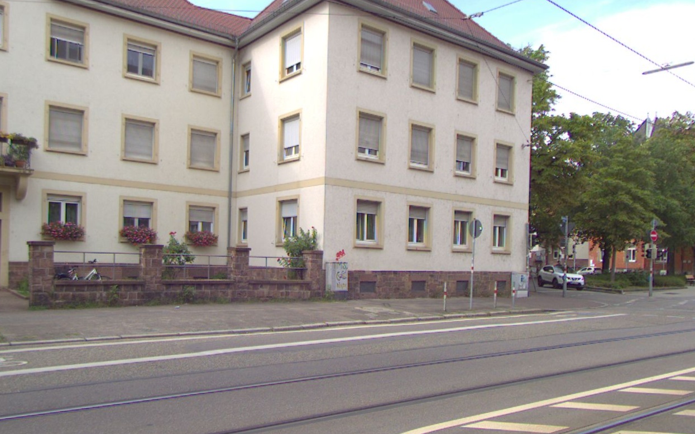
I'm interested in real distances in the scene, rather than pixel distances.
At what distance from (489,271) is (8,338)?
66.7 ft

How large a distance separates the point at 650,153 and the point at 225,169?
138ft

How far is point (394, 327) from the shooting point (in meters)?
11.9

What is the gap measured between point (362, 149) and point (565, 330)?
391 inches

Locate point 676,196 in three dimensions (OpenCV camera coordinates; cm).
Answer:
(2727, -148, 5024)

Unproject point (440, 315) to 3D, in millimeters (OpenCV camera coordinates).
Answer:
(2686, 2792, 16423)

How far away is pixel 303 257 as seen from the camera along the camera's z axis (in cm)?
1852

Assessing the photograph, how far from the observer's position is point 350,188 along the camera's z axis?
64.7ft

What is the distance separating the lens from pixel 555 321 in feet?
48.9

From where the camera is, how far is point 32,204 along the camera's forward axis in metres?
17.9

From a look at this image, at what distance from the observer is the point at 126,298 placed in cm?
1408

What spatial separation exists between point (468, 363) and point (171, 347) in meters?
4.61

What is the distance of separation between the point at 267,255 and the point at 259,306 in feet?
21.0

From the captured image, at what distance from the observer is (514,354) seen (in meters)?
9.35

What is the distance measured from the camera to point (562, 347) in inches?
407

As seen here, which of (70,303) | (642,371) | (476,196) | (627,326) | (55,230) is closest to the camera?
(642,371)

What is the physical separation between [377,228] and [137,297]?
9413 millimetres

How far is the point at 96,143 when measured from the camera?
1944 centimetres

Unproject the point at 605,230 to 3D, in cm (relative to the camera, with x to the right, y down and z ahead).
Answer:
(1862, 103, 4288)

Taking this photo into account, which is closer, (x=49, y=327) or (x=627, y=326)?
(x=49, y=327)

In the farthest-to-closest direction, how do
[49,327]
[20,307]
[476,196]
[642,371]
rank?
[476,196]
[20,307]
[49,327]
[642,371]

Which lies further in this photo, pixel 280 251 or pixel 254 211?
pixel 254 211
